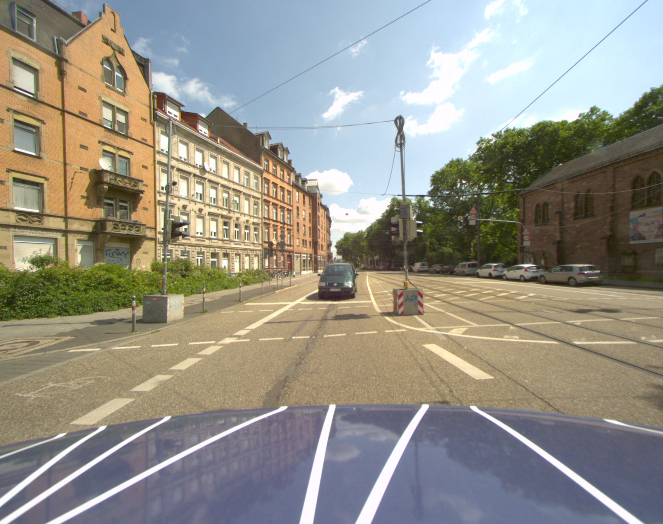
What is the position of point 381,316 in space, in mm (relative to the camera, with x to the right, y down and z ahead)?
(1567, 1708, 8551)

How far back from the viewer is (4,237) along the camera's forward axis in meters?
15.4

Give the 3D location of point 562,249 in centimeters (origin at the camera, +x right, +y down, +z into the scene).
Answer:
(2301, -128, 2725)

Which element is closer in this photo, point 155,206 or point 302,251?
point 155,206

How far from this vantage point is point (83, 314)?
8.87 m

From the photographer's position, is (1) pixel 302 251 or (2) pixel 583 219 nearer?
(2) pixel 583 219

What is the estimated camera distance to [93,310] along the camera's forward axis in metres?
9.24

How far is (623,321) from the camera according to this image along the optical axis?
725cm

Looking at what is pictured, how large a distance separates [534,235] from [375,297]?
27.7 m

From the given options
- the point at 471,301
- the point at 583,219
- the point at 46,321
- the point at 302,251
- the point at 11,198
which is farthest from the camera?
the point at 302,251

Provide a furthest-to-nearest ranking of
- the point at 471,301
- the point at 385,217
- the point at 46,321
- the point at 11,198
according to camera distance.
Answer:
the point at 385,217
the point at 11,198
the point at 471,301
the point at 46,321

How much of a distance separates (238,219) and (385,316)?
93.1 ft

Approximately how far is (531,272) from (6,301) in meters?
30.4

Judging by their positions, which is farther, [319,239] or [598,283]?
[319,239]

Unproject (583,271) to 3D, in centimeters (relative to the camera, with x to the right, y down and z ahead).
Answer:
(1674, 66, 1818)

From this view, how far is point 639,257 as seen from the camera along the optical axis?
21149 millimetres

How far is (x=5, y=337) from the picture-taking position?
6674 mm

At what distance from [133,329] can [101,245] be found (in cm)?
1600

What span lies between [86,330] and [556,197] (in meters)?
37.2

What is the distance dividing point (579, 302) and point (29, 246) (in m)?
28.3

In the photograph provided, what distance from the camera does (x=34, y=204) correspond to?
1673 cm

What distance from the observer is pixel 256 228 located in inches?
1463

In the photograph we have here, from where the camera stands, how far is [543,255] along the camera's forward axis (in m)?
29.6
